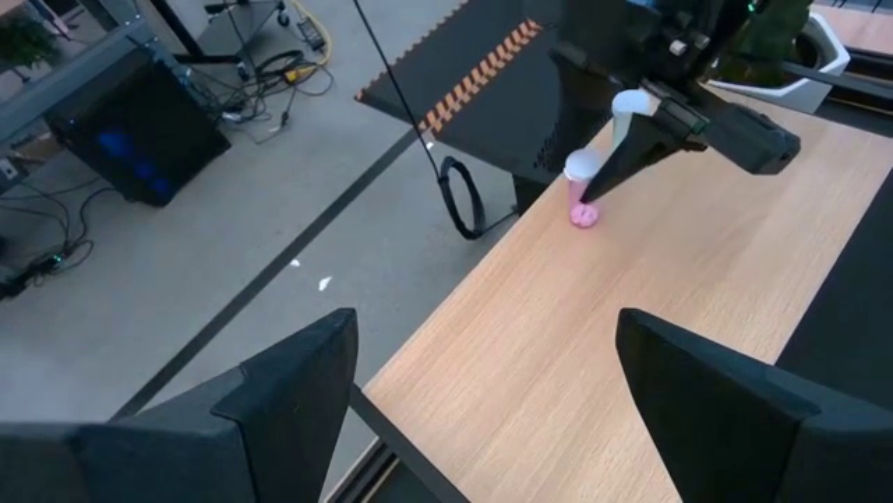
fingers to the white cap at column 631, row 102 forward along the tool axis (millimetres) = 178
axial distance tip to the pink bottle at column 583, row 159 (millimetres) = 216
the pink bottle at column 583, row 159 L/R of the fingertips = right
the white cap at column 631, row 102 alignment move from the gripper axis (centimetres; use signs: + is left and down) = [-9.4, -5.0]
